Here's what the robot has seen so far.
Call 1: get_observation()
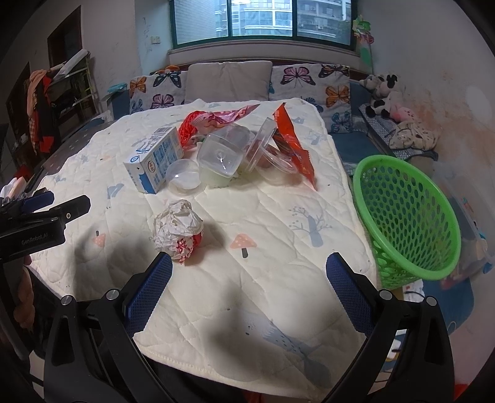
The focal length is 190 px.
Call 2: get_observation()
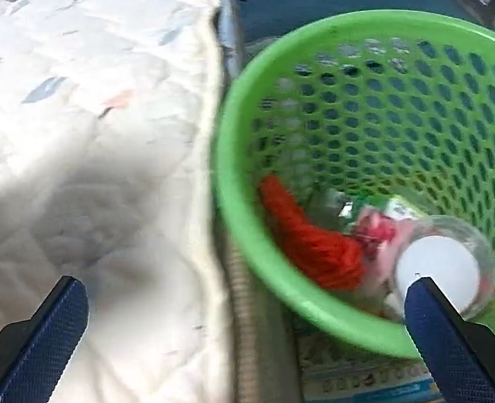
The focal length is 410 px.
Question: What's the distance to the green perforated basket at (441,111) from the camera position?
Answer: About 34.4 cm

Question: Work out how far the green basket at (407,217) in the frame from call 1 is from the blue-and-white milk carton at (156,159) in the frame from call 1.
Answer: About 54.4 cm

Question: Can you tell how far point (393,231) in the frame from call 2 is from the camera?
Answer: About 33.6 cm

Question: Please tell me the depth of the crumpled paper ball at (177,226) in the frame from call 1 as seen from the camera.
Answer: About 16.6 cm

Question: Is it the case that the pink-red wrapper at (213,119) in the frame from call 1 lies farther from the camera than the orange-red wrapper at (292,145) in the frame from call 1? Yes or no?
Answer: Yes

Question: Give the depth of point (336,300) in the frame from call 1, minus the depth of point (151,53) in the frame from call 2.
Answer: -18.1 cm

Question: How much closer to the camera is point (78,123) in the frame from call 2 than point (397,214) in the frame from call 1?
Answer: 7.7 cm

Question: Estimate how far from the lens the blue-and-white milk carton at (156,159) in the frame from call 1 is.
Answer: About 26.0 cm

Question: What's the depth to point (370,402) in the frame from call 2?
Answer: About 35.2 cm

